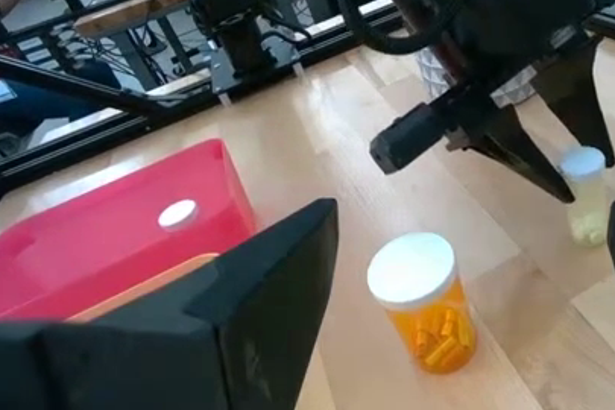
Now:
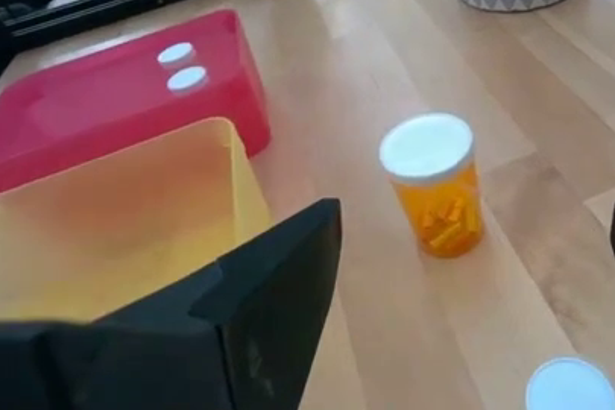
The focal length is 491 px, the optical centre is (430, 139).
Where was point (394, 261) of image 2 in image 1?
[391, 384]
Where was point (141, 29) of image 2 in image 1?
[130, 159]
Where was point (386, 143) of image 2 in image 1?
[372, 267]
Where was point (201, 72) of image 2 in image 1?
[191, 205]
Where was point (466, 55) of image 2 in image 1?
[445, 159]
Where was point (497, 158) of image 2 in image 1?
[483, 263]
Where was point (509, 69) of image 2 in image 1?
[486, 170]
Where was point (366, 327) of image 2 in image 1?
out of view
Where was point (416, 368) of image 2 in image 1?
out of view
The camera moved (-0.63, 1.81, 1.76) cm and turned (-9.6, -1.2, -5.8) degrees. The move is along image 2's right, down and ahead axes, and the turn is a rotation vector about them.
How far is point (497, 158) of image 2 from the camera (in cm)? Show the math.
Same point in image 1: (483, 263)
Lens distortion: small
Corrected for the turn = (483, 263) rotated by (9.6, 1.2, 5.8) degrees = (483, 184)
Shift in y = 184 − 158 = 26 px
Pixels from centre = 184 − 139 = 45 px
Depth = (focal length × move down − pixels from centre × move ahead) ÷ shift = (491 × 1.81 − 45 × 1.76) ÷ 26 = (888.71 − 79.2) ÷ 26 = 809.51 ÷ 26 = 31.1 cm
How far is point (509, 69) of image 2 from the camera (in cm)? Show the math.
Same point in image 1: (486, 170)
Lens distortion: small
Corrected for the turn = (486, 170) rotated by (9.6, 1.2, 5.8) degrees = (497, 94)
Shift in y = 94 − 69 = 25 px
Pixels from centre = 94 − 139 = -45 px
Depth = (focal length × move down − pixels from centre × move ahead) ÷ shift = (491 × 1.81 − (-45) × 1.76) ÷ 25 = (888.71 − (-79.2)) ÷ 25 = 967.91 ÷ 25 = 38.7 cm
